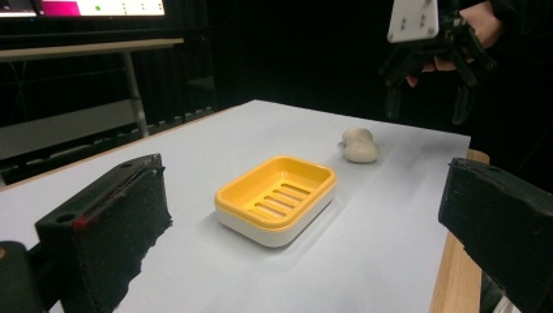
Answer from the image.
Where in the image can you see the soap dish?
(277,196)
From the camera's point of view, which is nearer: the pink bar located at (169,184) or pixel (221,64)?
Not visible.
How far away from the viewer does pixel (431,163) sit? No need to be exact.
About 0.43 metres.
